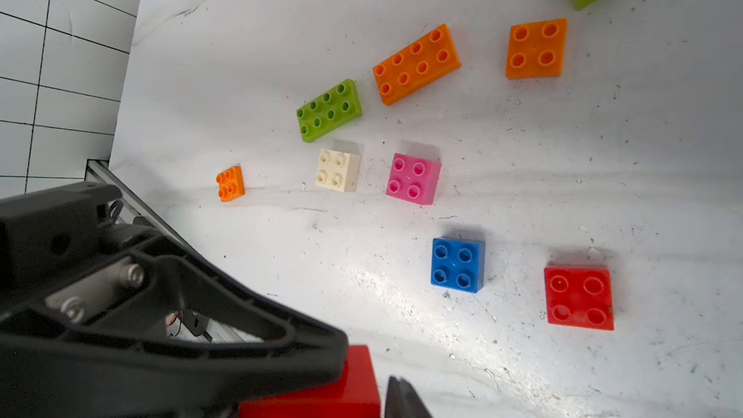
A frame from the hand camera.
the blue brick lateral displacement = right by 93 mm
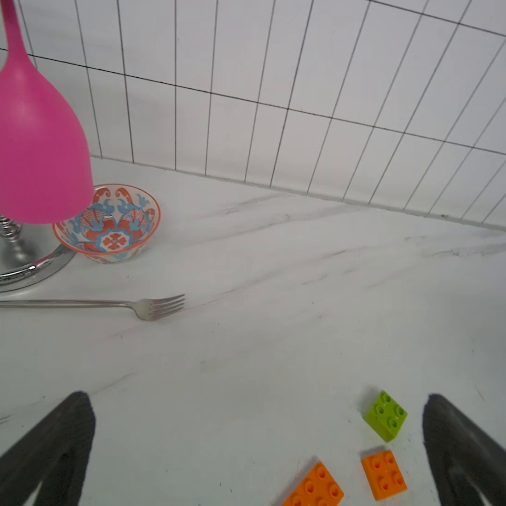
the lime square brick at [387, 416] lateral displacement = right by 132 mm
